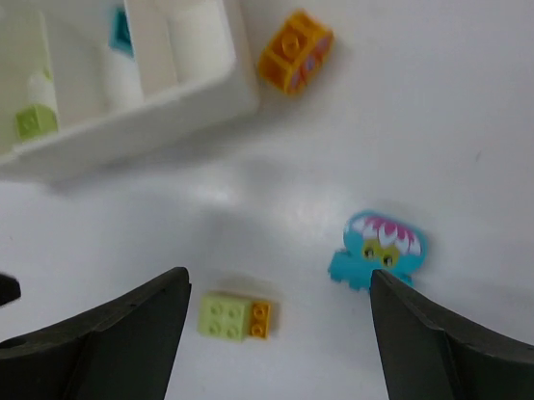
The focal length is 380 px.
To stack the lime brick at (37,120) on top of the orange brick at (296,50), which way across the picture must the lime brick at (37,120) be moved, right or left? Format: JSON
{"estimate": "right"}

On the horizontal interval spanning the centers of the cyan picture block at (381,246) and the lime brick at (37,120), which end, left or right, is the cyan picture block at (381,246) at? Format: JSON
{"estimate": "right"}

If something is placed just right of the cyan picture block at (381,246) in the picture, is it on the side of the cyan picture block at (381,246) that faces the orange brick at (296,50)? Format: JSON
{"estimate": "no"}

